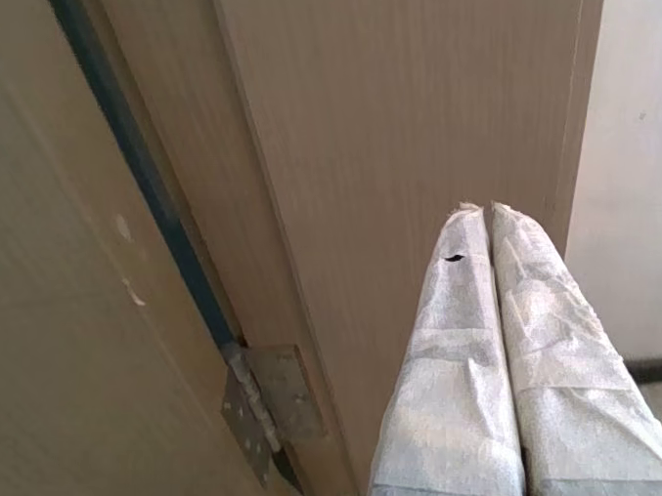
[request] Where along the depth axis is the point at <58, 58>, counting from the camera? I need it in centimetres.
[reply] 32.5 centimetres.
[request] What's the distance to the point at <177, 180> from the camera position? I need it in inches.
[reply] 16.2 inches.
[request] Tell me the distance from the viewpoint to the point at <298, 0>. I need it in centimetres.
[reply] 31.0 centimetres.
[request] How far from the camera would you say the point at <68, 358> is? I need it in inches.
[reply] 16.7 inches.
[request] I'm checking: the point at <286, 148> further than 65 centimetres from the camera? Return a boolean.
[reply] False
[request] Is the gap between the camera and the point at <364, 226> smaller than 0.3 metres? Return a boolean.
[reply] False
